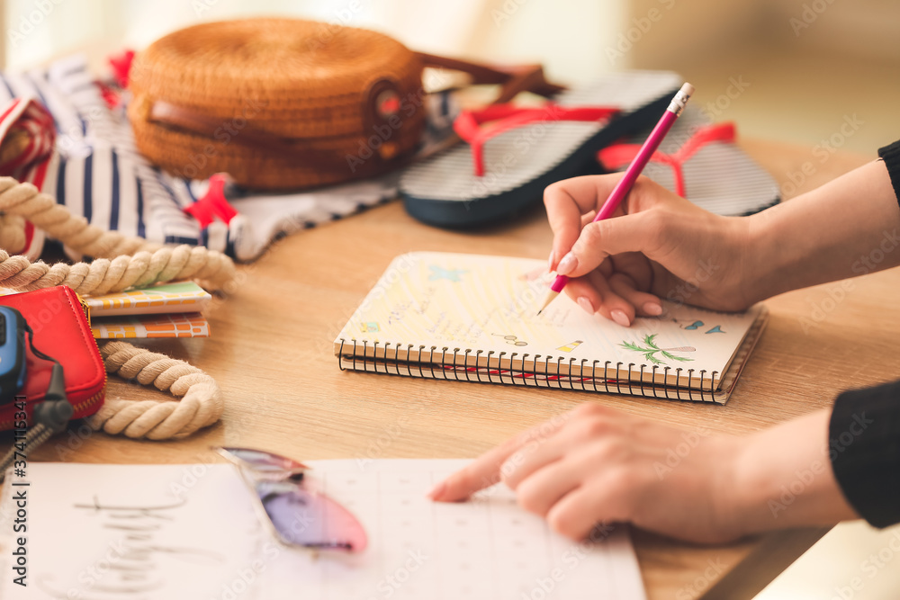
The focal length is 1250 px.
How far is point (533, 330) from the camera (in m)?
0.651
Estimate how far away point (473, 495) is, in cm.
55.5
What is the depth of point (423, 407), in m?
0.612
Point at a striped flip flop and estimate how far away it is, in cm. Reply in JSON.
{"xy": [531, 149], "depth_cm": 86.1}
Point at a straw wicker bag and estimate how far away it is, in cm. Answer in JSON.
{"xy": [276, 102], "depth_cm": 81.0}
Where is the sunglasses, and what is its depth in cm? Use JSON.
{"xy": [296, 503], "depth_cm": 54.4}
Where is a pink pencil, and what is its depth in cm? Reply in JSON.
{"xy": [633, 172], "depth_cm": 67.3}
